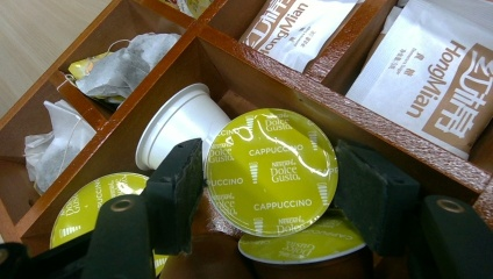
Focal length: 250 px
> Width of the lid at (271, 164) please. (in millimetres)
44 mm
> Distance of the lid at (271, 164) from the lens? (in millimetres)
100 mm
